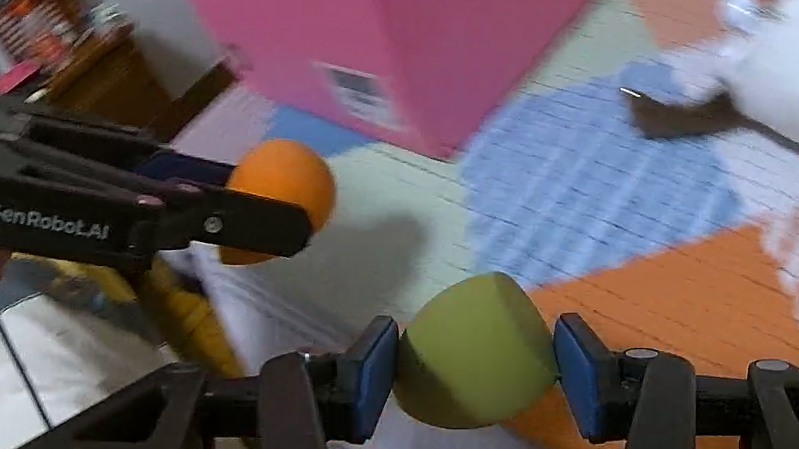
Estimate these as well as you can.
Query: Suppose a cable pulls the white plush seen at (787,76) and the green sponge toward the lens at the same speed. Does the green sponge arrive first?
Result: Yes.
Query: At the same distance, could all of the white plush be captured in a frame sized to just contain the green sponge?
Result: No.
Query: To push the green sponge away from the white plush, should I put my hand on the right or left side of the green sponge, as seen from the camera?
Result: Right.
Query: If a label said the white plush is shorter than the green sponge, would the label be inaccurate?
Result: Yes.
Query: Setting something down next to the white plush but not between the white plush and the green sponge, which side of the white plush should it go, right or left?
Result: Right.
Query: If you pan a magnifier downward starting at the photo's top edge, which of the white plush or the green sponge does it pass over first?
Result: The white plush.
